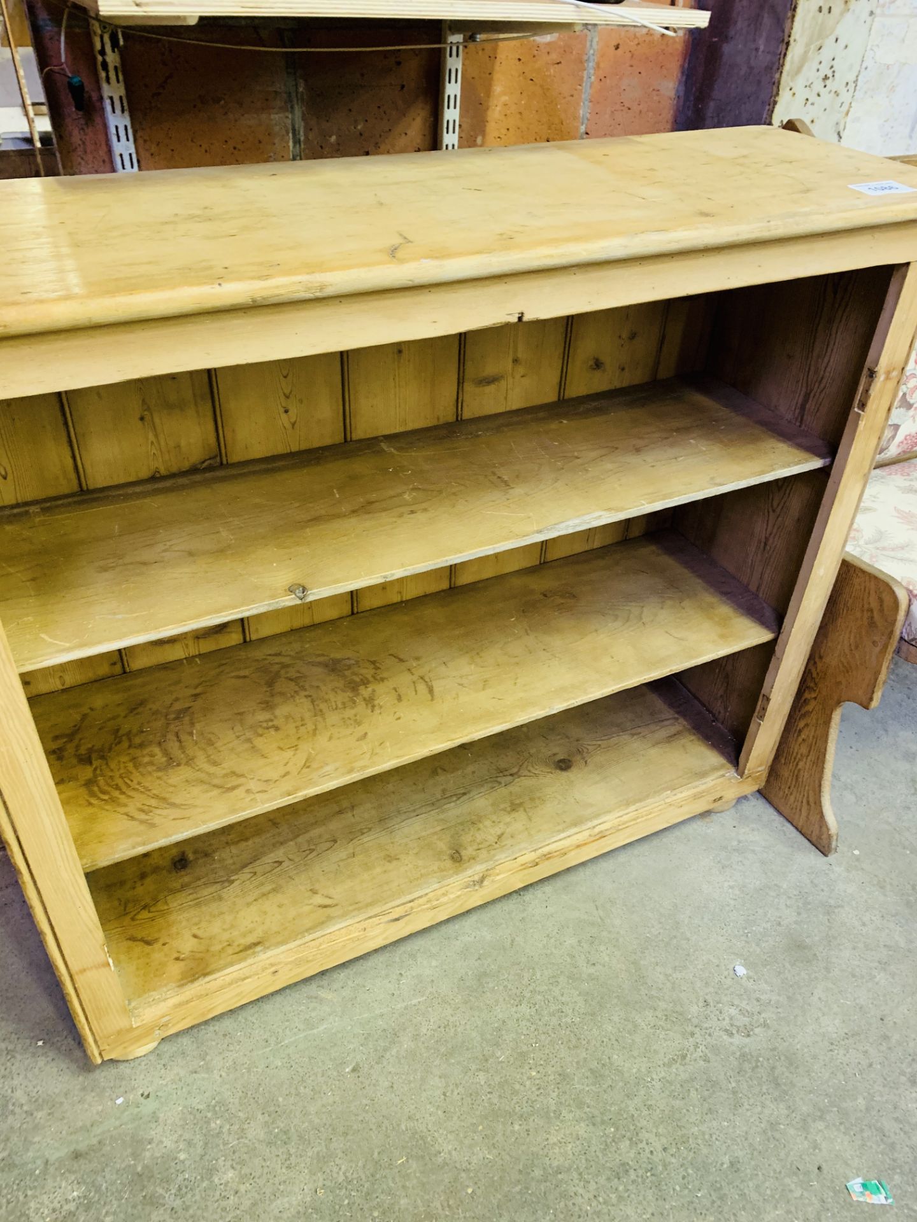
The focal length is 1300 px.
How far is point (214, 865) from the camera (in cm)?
187.9
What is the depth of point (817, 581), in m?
1.865
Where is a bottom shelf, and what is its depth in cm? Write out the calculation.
Pixel: (401, 852)
Opposite edges: (113, 960), (714, 734)
Size in pixels = √((714 − 113)² + (960 − 734)²) = 642 px
True size ≈ 95.0 cm
Depth = focal length × true size / size in pixels = 1300 × 95.0 / 642 = 192.4 cm
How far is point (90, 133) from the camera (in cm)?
171.3
